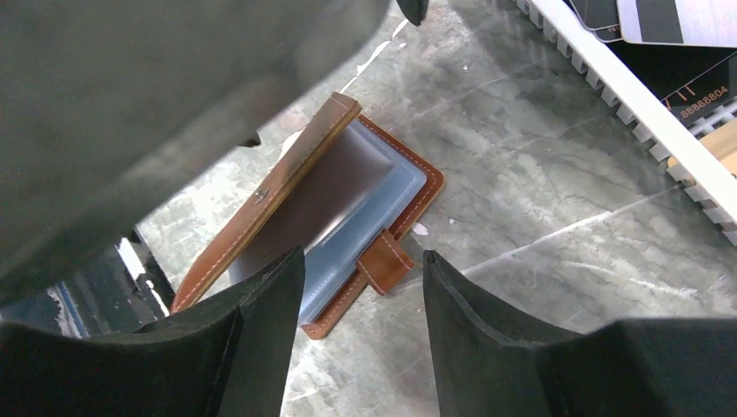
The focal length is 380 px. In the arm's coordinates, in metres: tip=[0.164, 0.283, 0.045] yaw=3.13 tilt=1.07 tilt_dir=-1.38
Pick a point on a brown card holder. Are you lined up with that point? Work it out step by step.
Brown card holder: pixel (385, 264)
Spot straight below the gripper: (381, 255)
Gap right in the picture ≈ 0.001 m
Gap up in the picture ≈ -0.004 m
Picture right, in the arm's axes = (cos(yaw), sin(yaw)) = (cos(3.13), sin(3.13)) = (-1.000, 0.012)
Picture up, in the arm's axes = (-sin(yaw), cos(yaw)) = (-0.012, -1.000)
Move = gap right × picture right + gap up × picture up = 0.001 × (-1.000, 0.012) + (-0.004) × (-0.012, -1.000) = (-0.001, 0.004) m
Goal = tip + move = (0.164, 0.283) + (-0.001, 0.004) = (0.163, 0.287) m
Length of the move = √((-0.001)² + 0.004²) = 0.004 m
Lined up (within 0.02 m)? 0.004 < 0.02, so yes
